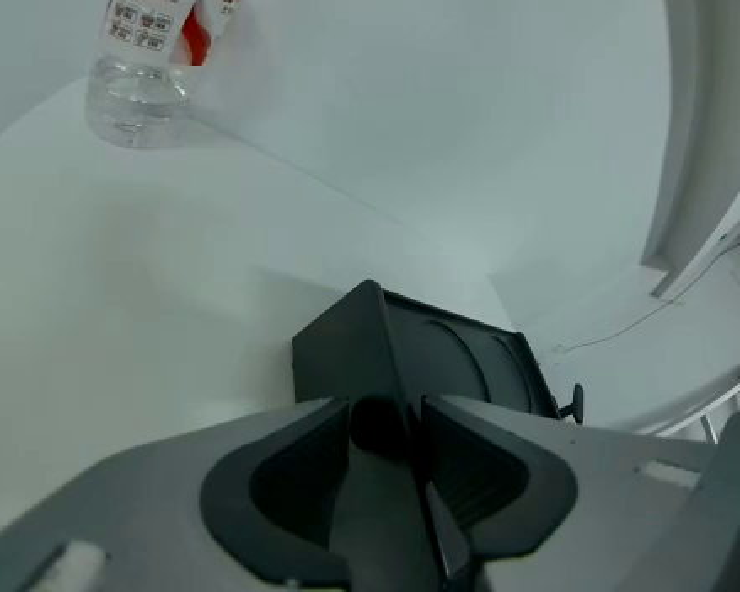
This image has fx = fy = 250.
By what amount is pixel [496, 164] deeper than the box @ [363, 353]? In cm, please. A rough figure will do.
21 cm
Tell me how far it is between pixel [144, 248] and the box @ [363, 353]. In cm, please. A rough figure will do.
14 cm
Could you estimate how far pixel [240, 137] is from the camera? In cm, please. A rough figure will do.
22 cm
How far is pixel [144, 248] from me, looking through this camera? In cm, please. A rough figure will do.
12 cm
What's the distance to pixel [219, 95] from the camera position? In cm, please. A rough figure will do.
18 cm
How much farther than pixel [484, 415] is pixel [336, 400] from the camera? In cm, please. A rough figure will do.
2 cm
